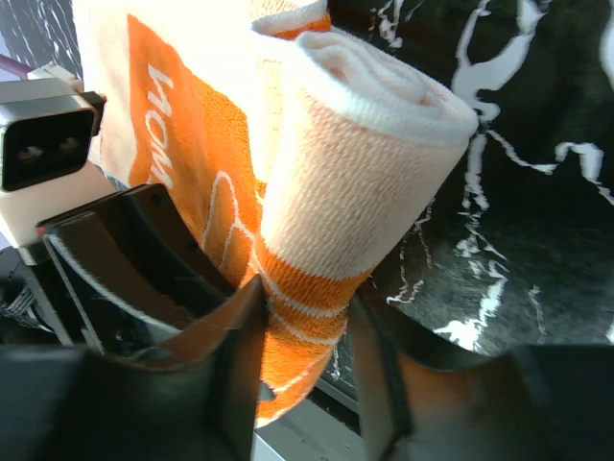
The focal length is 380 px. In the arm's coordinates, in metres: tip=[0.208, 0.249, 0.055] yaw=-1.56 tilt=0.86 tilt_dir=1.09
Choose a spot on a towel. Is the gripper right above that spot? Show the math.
Towel: at (299, 146)
Where the gripper would land: (374, 243)
Gap right in the image ≈ 0.016 m, ignoring height (the point only appears left of the landing spot because of the viewpoint)
Gap up in the image ≈ 0.062 m
Image right, in the arm's axes = (cos(yaw), sin(yaw)) = (cos(-1.56), sin(-1.56)) = (0.011, -1.000)
Image up, in the arm's axes = (-sin(yaw), cos(yaw)) = (1.000, 0.011)
Move = gap right · image right + gap up · image up = 0.016 · (0.011, -1.000) + 0.062 · (1.000, 0.011) = (0.062, -0.015) m
New position = tip + move = (0.208, 0.249) + (0.062, -0.015) = (0.270, 0.234) m
Distance to move = √(0.062² + (-0.015)²) = 0.064 m
Lined up (within 0.02 m)? 0.064 ≥ 0.02, so no
